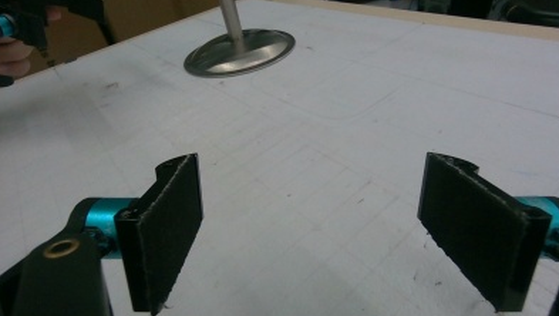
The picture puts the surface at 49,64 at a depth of 158 centimeters.
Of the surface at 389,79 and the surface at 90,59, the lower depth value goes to the surface at 389,79.
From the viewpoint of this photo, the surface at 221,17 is 57 centimeters away.
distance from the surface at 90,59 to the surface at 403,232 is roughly 54 centimeters
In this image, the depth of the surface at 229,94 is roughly 32 centimeters.
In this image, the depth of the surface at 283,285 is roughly 15 centimeters.
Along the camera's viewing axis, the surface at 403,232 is 17 centimeters out.
